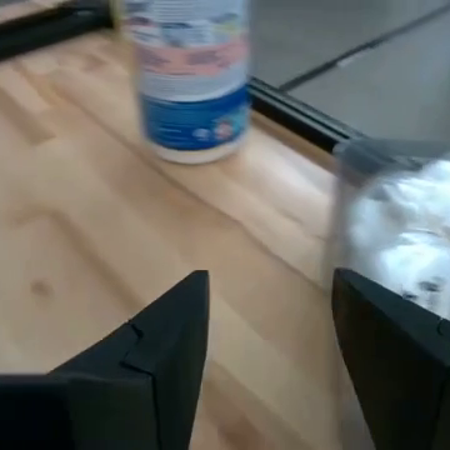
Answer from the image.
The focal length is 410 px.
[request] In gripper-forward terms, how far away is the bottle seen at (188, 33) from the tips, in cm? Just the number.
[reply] 22.8
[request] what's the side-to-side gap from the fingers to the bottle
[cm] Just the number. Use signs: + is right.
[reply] -4.9
